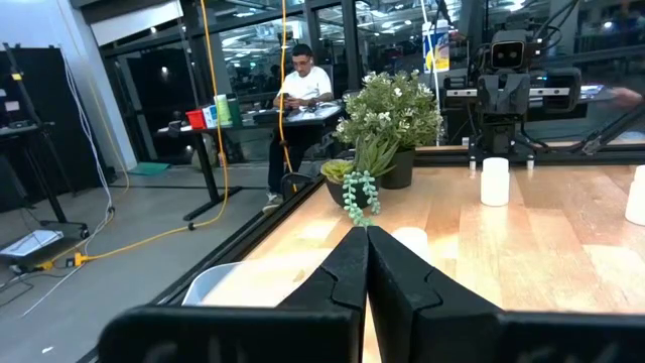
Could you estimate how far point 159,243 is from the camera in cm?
248.6

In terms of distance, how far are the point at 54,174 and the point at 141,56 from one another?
5.555ft

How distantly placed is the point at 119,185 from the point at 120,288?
2.76 metres

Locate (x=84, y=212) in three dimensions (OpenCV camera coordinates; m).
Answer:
(-2.531, 0.283, 3.385)

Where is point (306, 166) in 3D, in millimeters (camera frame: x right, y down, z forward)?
(-166, -160, 2868)

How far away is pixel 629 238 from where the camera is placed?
39.6 centimetres

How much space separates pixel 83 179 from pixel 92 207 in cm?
42.4

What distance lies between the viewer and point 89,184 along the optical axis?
12.426 feet

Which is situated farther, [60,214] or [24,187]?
[24,187]

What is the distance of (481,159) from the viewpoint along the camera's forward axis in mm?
682

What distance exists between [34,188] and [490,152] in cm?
443.0

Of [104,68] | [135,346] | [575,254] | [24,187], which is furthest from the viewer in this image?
[104,68]

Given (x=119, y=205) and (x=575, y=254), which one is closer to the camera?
(x=575, y=254)

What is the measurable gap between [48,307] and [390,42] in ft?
11.33

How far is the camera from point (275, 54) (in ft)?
11.89

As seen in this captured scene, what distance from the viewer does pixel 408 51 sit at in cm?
330.0

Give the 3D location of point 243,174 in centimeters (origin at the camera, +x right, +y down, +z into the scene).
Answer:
(-96.4, -12.0, 382.0)

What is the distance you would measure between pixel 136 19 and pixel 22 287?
3.04 meters

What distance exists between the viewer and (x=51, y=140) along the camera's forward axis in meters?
3.41

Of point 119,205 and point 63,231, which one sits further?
point 119,205

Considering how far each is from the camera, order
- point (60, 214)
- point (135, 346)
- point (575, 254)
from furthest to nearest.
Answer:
1. point (60, 214)
2. point (575, 254)
3. point (135, 346)

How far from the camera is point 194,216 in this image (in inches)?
114.01

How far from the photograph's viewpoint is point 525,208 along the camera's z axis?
50.3 cm
